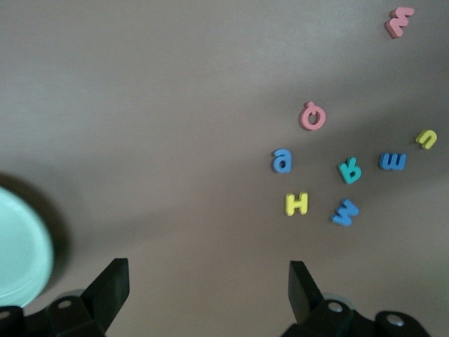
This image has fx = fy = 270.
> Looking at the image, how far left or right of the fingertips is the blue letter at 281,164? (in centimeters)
8.7 centimeters to the right.
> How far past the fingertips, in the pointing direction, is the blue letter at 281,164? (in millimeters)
225 millimeters.
